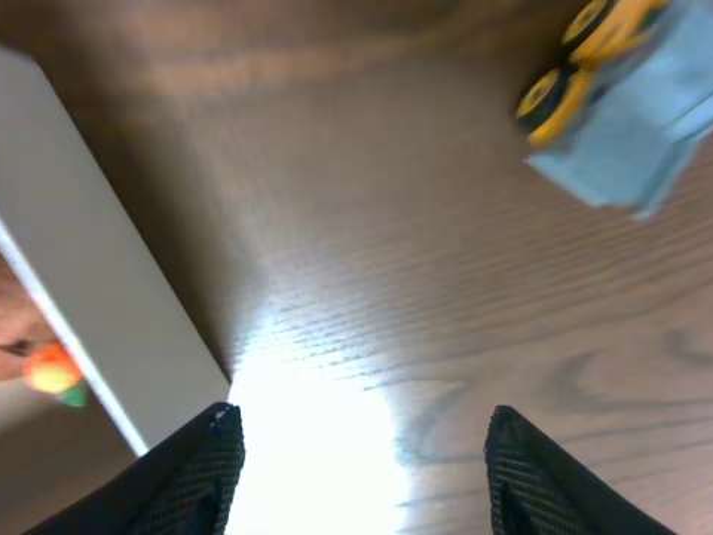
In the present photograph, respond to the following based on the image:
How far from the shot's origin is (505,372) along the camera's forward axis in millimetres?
279

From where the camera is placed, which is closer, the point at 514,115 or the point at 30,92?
the point at 30,92

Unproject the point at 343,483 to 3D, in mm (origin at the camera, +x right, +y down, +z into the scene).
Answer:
(-7, 127, 283)

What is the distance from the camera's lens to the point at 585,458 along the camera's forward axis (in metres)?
0.30

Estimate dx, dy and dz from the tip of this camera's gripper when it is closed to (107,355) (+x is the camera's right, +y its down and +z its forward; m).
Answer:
(-0.085, -0.004, 0.069)

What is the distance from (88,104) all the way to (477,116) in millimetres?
191

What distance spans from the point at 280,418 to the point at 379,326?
0.250 ft

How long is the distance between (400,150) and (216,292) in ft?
0.40

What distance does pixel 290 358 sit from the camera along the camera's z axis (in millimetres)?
264

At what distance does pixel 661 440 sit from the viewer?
300 millimetres

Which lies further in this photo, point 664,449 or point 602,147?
point 664,449

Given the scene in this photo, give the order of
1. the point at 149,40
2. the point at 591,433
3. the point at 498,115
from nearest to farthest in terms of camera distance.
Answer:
1. the point at 149,40
2. the point at 498,115
3. the point at 591,433

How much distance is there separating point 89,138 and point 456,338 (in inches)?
8.46

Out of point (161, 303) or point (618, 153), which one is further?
point (161, 303)

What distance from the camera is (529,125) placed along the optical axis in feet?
0.81

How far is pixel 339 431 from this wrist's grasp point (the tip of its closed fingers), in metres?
0.19

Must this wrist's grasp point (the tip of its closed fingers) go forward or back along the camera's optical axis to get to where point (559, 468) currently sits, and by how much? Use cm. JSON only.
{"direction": "back", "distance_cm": 2.8}

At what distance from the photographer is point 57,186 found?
18.5 cm

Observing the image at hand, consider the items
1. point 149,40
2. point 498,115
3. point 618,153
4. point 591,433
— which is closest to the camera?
point 618,153

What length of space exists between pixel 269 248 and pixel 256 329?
0.04m

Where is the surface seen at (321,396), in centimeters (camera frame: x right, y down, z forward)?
(-1.9, 7.2, 27.0)

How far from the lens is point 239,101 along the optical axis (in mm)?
235

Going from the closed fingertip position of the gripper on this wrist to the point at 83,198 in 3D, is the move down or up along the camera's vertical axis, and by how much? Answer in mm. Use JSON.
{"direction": "up", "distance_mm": 64}

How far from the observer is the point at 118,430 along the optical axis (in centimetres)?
26.1

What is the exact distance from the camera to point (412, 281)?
262mm

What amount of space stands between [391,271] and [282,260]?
0.06 m

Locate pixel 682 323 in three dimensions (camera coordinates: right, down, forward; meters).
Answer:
(0.195, 0.033, 0.284)
